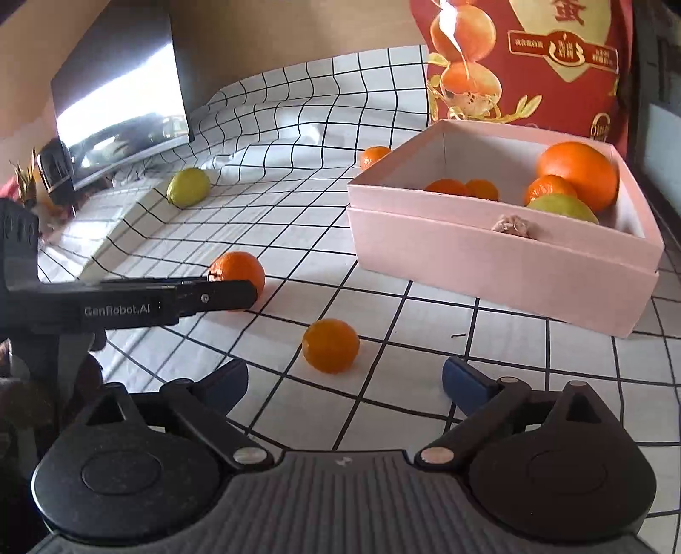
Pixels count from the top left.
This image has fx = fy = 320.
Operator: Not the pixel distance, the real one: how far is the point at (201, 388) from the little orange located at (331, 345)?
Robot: Approx. 3.1 inches.
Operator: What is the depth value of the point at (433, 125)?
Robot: Approx. 11.1 inches.
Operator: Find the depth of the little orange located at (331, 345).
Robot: Approx. 6.2 inches.
